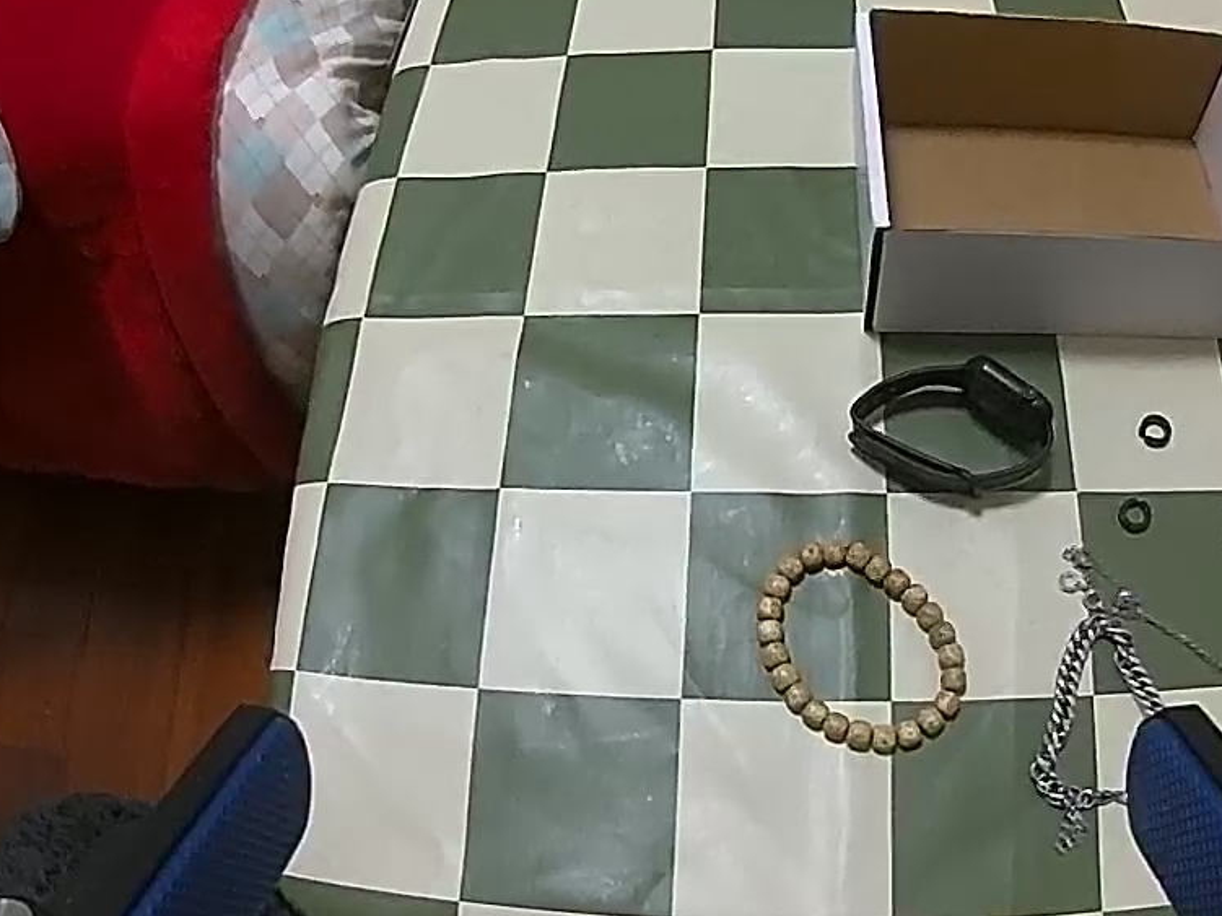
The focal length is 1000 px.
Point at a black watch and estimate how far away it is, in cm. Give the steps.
Position in the image: (998, 399)
Edges: (858, 453), (1052, 410)
Size in the image = √((1052 - 858)² + (453 - 410)²) = 199 px
Physical size ≈ 7.6 cm
Depth = focal length · physical size / size in the image = 1000 · 7.6 / 199 = 38.2 cm
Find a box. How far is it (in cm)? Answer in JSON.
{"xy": [1089, 179], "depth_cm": 44.2}
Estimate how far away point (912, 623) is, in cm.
36.0
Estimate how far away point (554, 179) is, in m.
0.46
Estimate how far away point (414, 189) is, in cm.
46.6
